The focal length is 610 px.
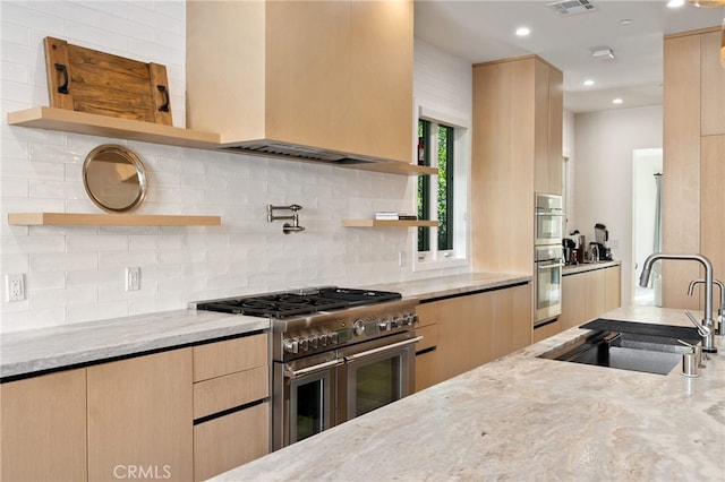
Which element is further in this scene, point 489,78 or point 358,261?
point 489,78

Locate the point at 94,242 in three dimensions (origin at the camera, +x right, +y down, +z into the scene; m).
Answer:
(-1.20, 0.01, 2.73)

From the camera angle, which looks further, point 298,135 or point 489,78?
point 489,78

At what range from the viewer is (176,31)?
123 inches

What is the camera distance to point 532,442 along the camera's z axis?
4.09ft

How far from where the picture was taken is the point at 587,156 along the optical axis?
309 inches

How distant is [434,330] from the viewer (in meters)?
4.02

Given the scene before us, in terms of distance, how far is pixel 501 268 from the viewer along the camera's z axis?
5.54 m

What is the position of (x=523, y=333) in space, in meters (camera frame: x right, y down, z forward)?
(1.39, 0.80, 5.26)

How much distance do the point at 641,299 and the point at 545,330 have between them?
3.40m

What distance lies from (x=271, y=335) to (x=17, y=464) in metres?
1.12

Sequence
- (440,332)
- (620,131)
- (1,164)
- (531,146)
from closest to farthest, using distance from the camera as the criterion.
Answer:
1. (1,164)
2. (440,332)
3. (531,146)
4. (620,131)

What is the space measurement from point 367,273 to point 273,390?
175 centimetres

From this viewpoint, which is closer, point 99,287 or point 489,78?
point 99,287

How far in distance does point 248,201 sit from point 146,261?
732 mm

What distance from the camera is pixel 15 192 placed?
246 centimetres

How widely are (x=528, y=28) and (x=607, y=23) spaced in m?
0.56

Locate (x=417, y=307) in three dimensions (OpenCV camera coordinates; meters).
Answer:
(0.35, 0.42, 3.84)

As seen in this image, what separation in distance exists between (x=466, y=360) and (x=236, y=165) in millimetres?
2202

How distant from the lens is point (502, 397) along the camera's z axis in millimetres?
1564

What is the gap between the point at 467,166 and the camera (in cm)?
566

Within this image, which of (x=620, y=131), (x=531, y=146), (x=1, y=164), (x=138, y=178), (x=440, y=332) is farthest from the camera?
(x=620, y=131)

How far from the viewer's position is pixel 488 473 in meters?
1.09
